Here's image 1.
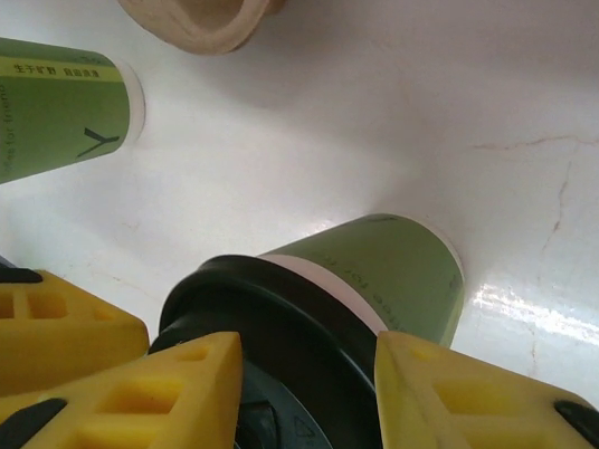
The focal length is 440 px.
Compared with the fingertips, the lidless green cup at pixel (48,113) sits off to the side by 13cm to the left.
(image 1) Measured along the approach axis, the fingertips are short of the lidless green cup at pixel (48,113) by 15cm.
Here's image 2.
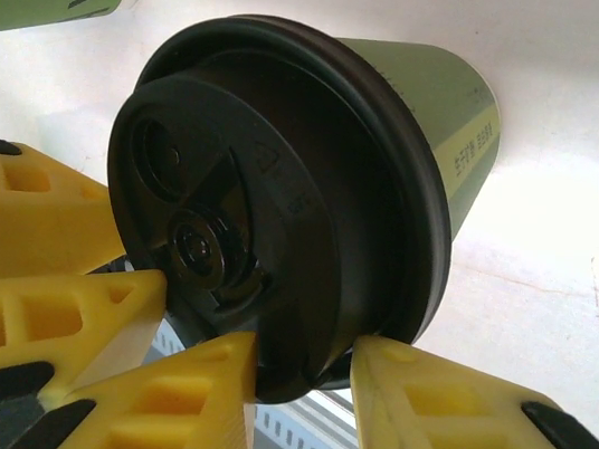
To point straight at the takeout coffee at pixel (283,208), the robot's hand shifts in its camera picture up.
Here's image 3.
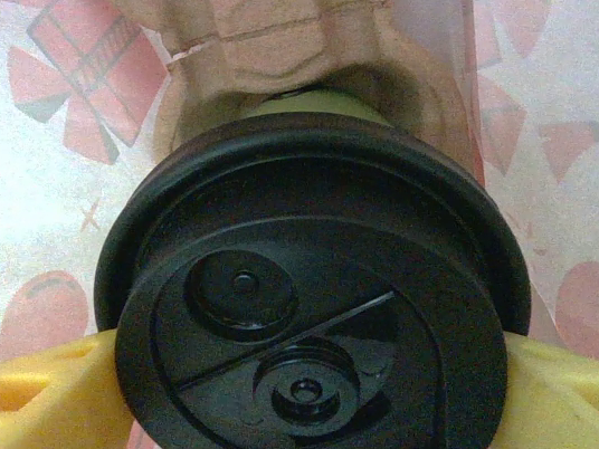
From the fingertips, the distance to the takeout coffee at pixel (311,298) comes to 3cm.
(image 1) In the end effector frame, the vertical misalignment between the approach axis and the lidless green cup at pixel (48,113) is 1cm up.
